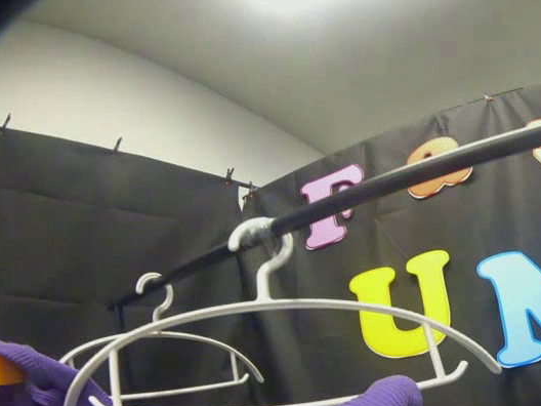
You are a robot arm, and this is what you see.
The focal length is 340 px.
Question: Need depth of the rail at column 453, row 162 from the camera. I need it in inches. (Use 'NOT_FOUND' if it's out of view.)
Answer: Around 7.7 inches

